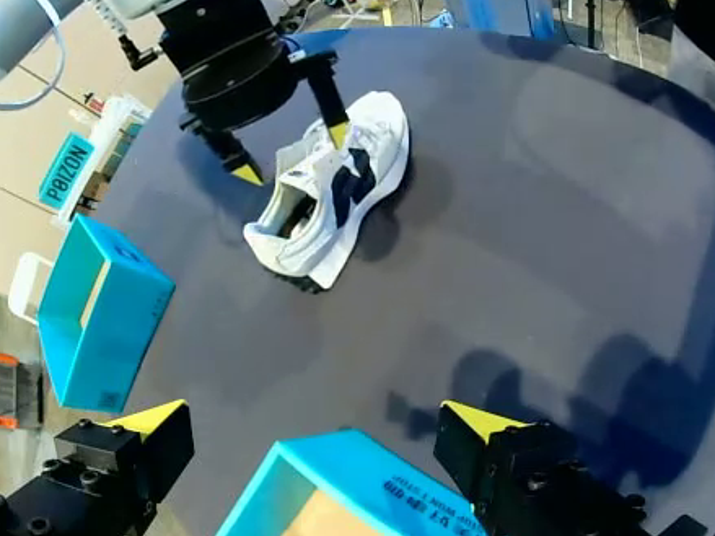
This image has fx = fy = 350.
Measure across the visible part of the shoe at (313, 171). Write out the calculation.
Physical size ~ 13.0 cm
Opposite edges: (282, 150), (370, 209)
Apparent size = sqrt((370 - 282)**2 + (209 - 150)**2) = 106 px
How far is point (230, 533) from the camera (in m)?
0.244
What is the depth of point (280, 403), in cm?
41.5
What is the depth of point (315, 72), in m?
0.231
